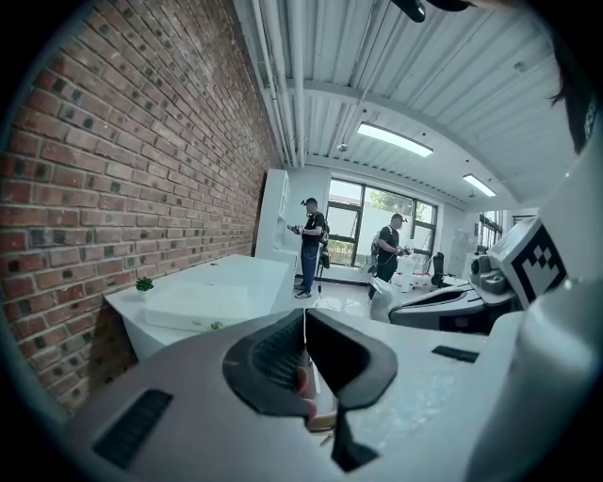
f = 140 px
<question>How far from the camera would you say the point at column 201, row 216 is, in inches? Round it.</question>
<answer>33</answer>
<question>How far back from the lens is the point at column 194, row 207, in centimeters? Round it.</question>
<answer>77</answer>
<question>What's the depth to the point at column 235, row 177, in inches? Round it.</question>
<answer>47</answer>
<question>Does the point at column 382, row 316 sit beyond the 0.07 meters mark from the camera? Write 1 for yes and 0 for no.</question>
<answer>1</answer>
